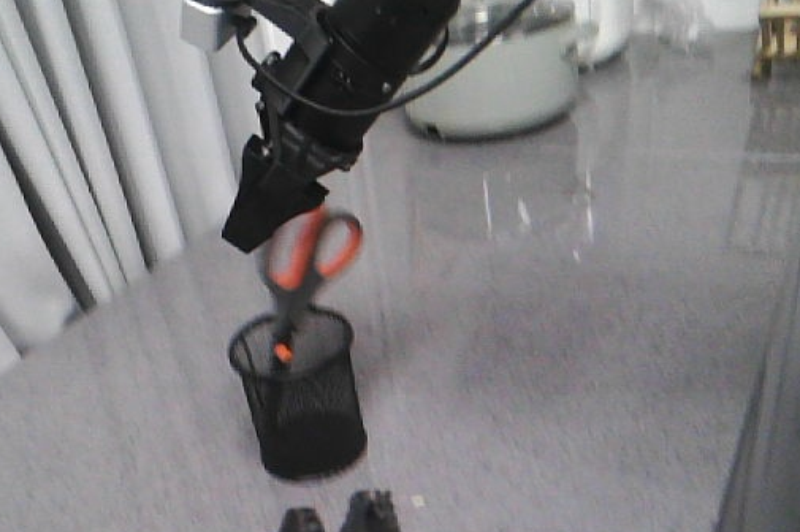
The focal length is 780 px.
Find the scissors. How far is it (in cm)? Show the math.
Location: (295, 282)
Edges: (261, 254), (317, 289)
Apparent span = sqrt((317 - 261)^2 + (289 - 254)^2) = 66 px
Actual span ≈ 4.4 cm
Distance from the camera = focal length * actual span / apparent span = 780 * 4.4 / 66 = 52.0 cm
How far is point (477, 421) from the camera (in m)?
0.587
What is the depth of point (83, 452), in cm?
62.9
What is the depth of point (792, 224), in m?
0.762
